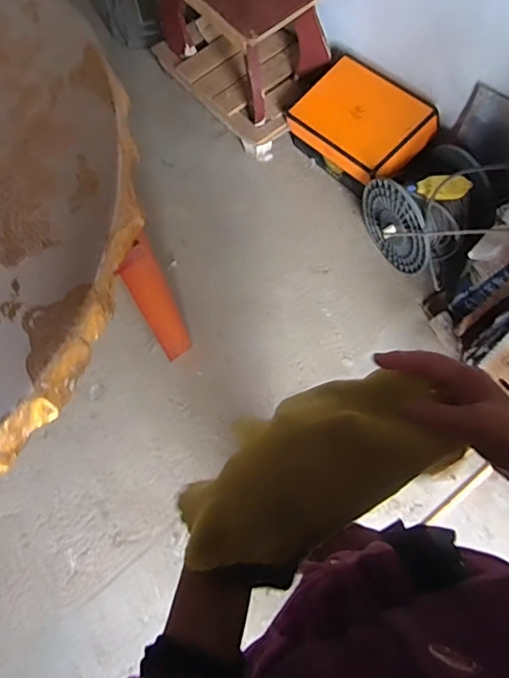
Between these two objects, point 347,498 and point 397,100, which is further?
point 397,100

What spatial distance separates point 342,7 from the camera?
1489 millimetres

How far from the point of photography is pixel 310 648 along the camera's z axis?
337 millimetres

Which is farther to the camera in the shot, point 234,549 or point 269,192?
point 269,192

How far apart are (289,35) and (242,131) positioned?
35.5 cm

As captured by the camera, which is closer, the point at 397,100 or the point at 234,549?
the point at 234,549

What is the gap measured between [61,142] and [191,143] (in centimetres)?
94.7

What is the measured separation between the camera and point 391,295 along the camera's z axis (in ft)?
5.163

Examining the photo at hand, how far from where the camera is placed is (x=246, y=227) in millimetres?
1641

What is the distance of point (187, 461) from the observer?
1.403 metres

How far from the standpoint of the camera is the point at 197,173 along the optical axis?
5.712ft

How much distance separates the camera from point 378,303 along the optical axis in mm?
1566

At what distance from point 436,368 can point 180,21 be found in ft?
5.760

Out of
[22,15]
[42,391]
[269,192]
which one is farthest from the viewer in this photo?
[269,192]

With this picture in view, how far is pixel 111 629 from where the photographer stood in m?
1.276

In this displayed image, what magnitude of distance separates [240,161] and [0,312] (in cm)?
113.4

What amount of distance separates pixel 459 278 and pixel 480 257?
0.165m

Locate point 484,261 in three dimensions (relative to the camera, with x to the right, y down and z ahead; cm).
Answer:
(55.5, -18.7, 126.2)

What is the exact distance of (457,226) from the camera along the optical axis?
4.543 feet

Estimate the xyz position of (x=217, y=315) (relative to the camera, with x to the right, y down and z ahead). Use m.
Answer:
(-0.111, -0.070, 1.562)

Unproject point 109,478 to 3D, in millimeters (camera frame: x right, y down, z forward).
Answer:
(-389, 374, 1403)

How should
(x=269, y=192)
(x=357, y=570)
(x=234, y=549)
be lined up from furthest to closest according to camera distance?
(x=269, y=192), (x=357, y=570), (x=234, y=549)

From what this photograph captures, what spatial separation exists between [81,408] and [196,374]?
33.6cm
